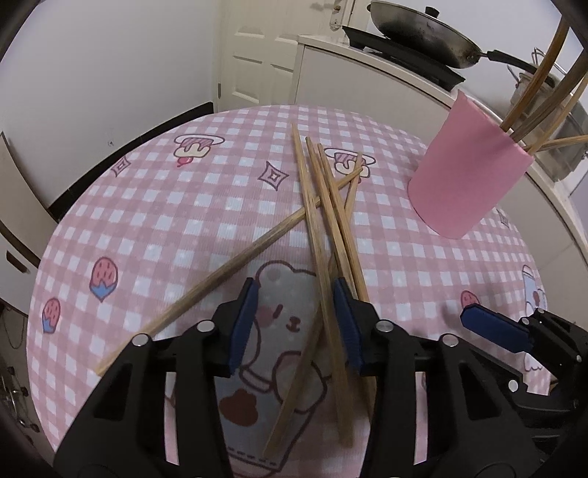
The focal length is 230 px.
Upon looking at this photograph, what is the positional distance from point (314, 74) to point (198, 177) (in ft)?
1.328

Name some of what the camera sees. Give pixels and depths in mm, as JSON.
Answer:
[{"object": "table", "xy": [165, 206], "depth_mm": 151}, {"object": "chopsticks", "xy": [333, 223], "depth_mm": 154}, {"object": "cup", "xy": [466, 172], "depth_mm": 129}]

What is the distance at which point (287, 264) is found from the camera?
14.1 centimetres

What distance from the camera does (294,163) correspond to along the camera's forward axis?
19.7 cm

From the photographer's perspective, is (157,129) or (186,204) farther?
(157,129)

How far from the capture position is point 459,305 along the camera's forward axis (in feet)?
0.449

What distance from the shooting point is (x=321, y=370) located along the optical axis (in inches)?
4.15

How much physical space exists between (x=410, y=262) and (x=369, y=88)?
1.235 feet

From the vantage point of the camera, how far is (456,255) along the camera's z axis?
165mm

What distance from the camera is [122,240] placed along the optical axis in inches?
5.06

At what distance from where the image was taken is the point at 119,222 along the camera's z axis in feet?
0.446

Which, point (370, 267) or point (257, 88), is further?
point (257, 88)

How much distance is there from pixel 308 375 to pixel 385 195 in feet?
0.514

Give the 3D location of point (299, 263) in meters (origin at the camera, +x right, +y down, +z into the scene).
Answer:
(0.002, 0.023, 0.142)

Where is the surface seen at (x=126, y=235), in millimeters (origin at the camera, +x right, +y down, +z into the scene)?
(-123, 6, 131)

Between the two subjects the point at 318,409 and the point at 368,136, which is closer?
the point at 318,409

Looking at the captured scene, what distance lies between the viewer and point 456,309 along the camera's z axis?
0.134 m

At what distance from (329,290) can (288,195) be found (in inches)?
3.14
